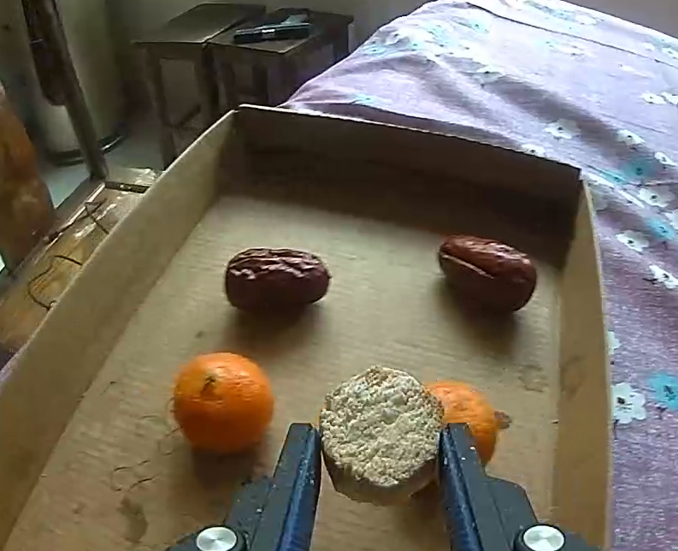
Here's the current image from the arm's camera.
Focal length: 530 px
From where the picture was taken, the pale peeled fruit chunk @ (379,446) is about 0.111 meters away.
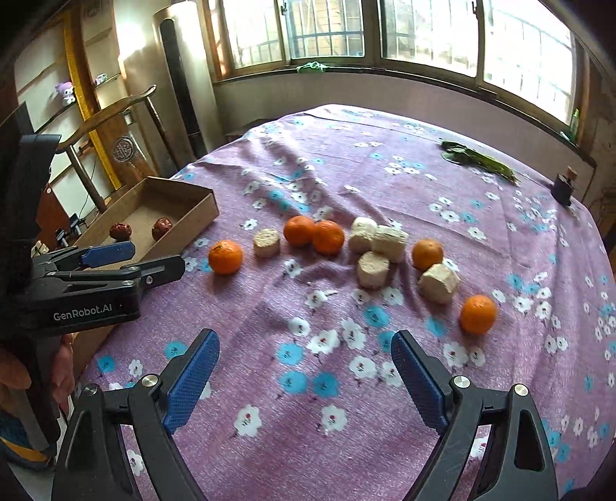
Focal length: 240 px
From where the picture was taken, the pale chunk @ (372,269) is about 0.202 meters away.
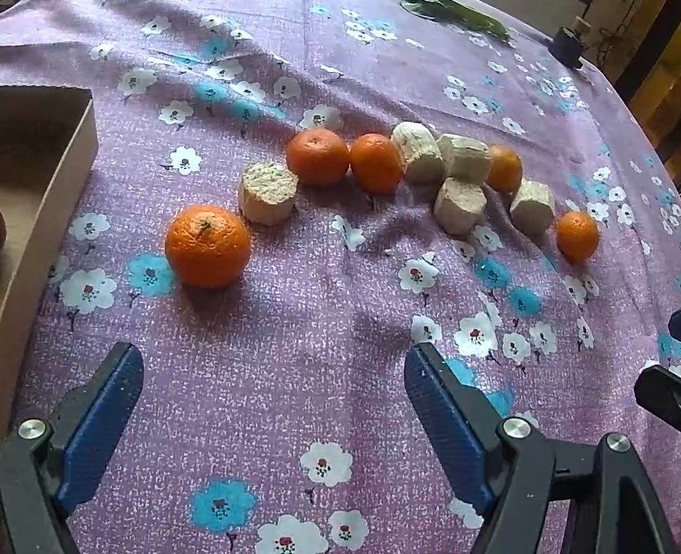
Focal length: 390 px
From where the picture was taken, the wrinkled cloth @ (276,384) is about 0.155 meters away.
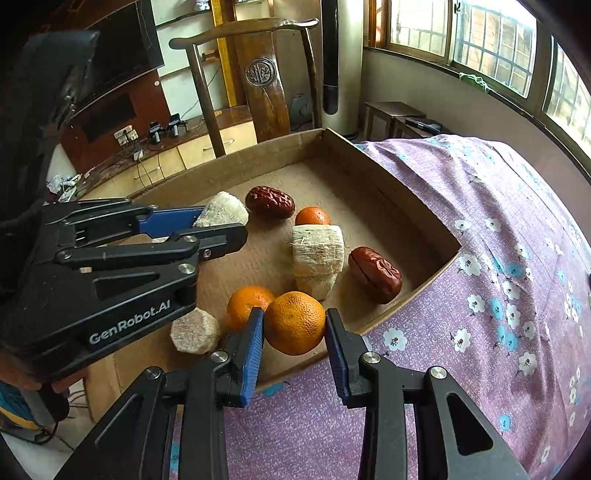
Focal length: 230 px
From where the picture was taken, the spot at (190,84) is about 1.292 meters away.
